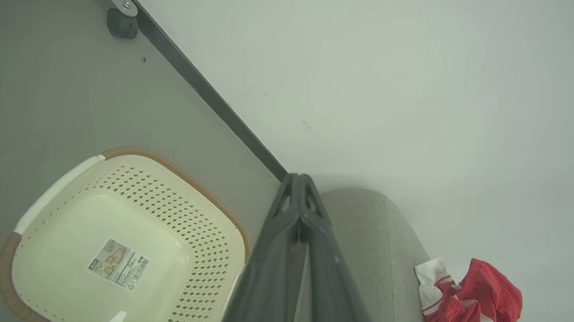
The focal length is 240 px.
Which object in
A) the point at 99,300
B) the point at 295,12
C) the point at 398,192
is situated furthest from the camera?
the point at 398,192

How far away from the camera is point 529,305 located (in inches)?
39.94

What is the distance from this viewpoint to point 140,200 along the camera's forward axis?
1.468 feet

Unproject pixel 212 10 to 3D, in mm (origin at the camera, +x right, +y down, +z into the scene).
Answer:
(-162, -331, 544)

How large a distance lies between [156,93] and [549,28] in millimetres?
813

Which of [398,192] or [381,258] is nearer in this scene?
[381,258]

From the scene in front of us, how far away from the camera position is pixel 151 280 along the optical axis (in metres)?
0.449

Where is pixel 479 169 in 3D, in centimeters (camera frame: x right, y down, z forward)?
(52.8, 2.4, 63.7)

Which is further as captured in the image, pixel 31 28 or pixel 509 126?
pixel 509 126

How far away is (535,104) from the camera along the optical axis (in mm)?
501

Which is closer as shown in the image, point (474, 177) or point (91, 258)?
point (91, 258)

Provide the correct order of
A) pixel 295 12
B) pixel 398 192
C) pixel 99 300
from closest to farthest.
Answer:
pixel 99 300
pixel 295 12
pixel 398 192

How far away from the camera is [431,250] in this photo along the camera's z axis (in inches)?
36.22

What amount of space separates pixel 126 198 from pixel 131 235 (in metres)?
0.071

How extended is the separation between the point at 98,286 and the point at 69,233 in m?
0.101

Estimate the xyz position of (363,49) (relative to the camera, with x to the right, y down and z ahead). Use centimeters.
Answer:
(16.5, -23.9, 52.5)

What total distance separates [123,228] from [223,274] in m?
0.202

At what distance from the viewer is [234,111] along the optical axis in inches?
27.96

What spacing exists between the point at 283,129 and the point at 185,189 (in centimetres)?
35.9

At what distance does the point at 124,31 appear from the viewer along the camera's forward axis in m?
0.534

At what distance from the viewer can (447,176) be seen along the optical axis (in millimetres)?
679

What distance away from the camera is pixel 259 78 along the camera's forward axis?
62.6 centimetres

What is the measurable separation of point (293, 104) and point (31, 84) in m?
0.508
